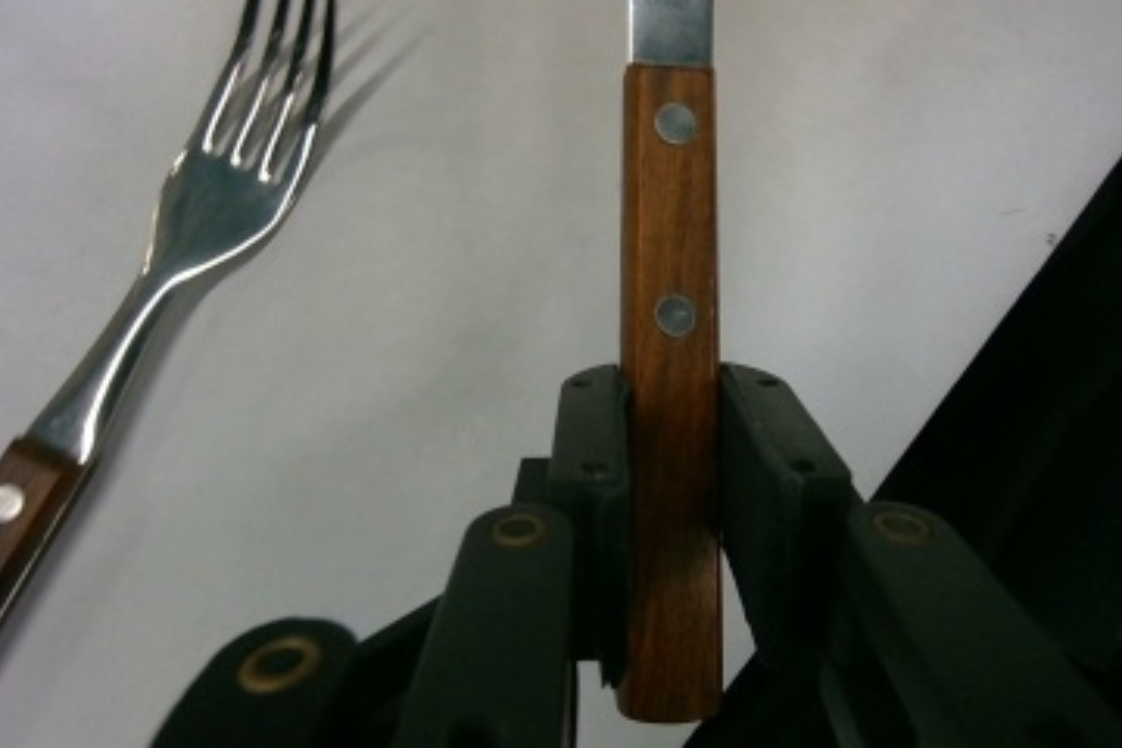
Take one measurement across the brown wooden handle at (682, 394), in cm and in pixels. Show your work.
True span ≈ 1.0 cm
Edge pixels: (633, 394), (714, 394)
Span in the image = 714 - 633 = 81 px
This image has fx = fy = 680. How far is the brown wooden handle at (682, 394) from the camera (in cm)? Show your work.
Depth = focal length · true span / span in the image = 680 · 1.0 / 81 = 8.4 cm
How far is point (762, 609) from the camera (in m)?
0.074
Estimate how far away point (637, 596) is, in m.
0.088
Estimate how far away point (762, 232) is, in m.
0.155
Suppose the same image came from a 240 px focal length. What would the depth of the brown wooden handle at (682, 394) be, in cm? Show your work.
Depth = focal length · true span / span in the image = 240 · 1.0 / 81 = 3.0 cm
